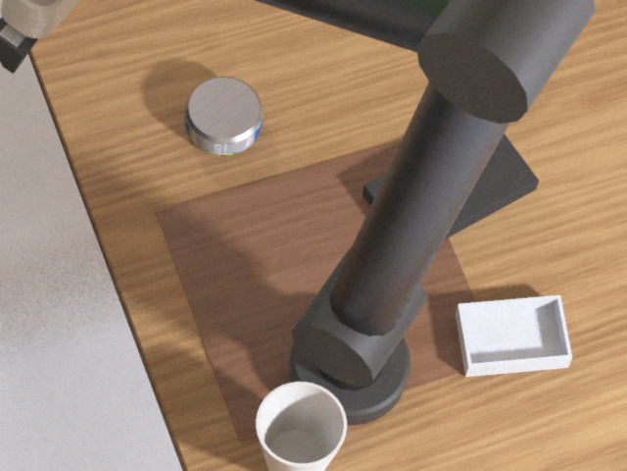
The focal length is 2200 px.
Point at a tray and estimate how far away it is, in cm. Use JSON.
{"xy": [512, 336], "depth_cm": 233.8}
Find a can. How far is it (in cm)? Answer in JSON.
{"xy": [223, 116], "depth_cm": 240.2}
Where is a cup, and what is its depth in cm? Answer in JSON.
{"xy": [300, 427], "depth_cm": 227.2}
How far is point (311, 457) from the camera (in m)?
2.26
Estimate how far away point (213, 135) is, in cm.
239.0
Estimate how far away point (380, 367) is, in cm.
216.0
